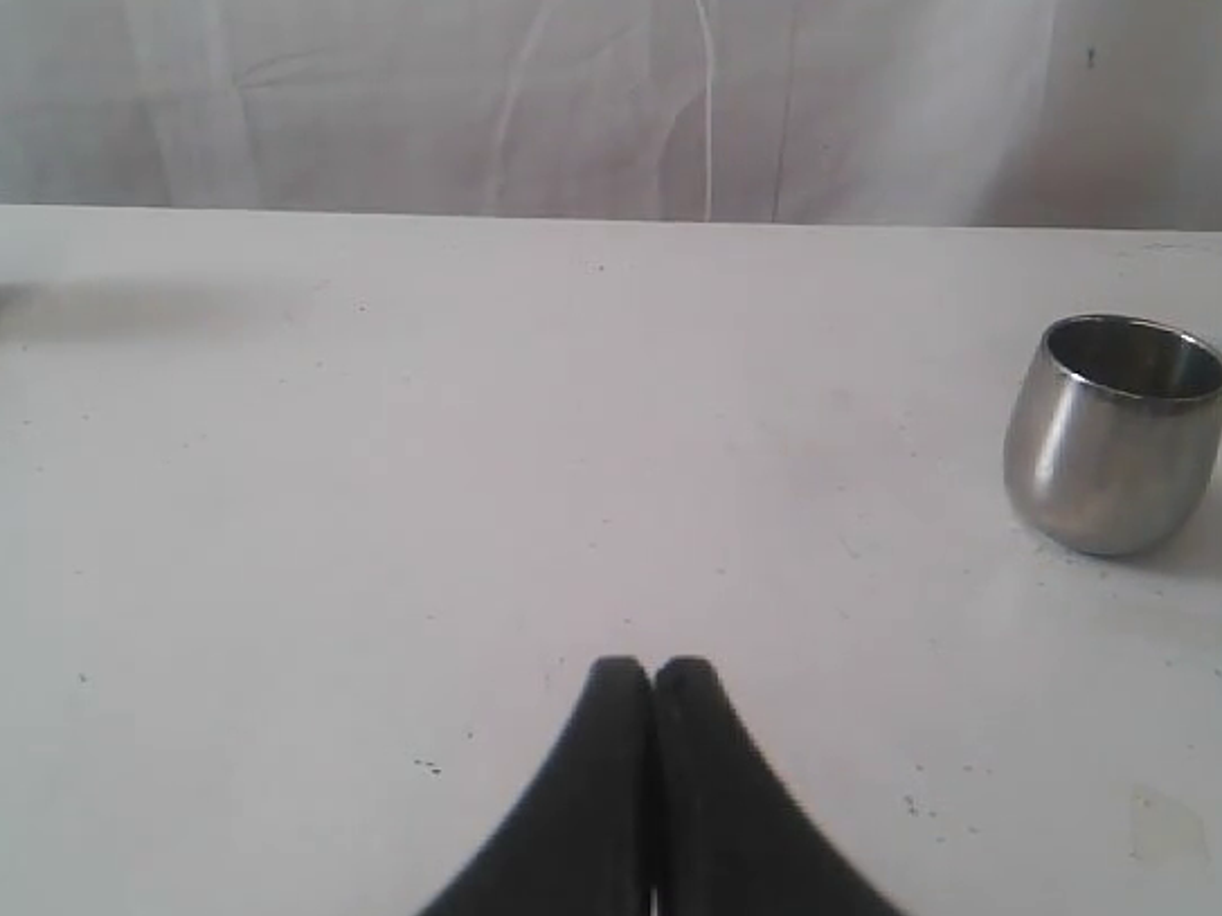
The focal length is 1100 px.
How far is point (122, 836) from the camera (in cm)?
30.4
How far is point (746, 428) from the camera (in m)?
0.506
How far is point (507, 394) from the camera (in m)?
0.528
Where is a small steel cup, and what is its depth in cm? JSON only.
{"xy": [1119, 430], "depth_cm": 39.6}
